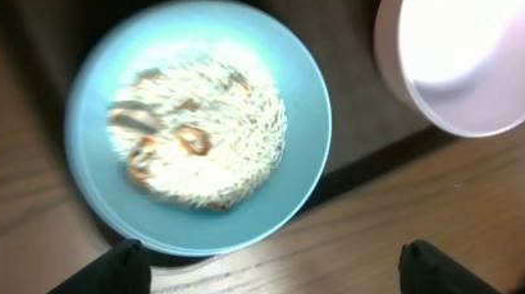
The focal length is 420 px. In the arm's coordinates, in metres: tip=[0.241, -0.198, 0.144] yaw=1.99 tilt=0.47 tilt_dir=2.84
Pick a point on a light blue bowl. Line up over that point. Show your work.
Light blue bowl: at (195, 23)
Where the gripper would land: (190, 149)
Error right in the image ~ 0.002 m
Error up in the image ~ 0.067 m
Image right, in the arm's axes = (cos(yaw), sin(yaw)) = (cos(1.99), sin(1.99)) = (-0.407, 0.913)
Image up, in the arm's axes = (-sin(yaw), cos(yaw)) = (-0.913, -0.407)
Move = error right * image right + error up * image up = 0.002 * (-0.407, 0.913) + 0.067 * (-0.913, -0.407) = (-0.062, -0.025) m
Goal = tip + move = (0.241, -0.198) + (-0.062, -0.025) = (0.179, -0.223) m
Distance to move = sqrt((-0.062)**2 + (-0.025)**2) = 0.067 m
Lined up to begin with (within 0.02 m)? 0.067 >= 0.02, so no
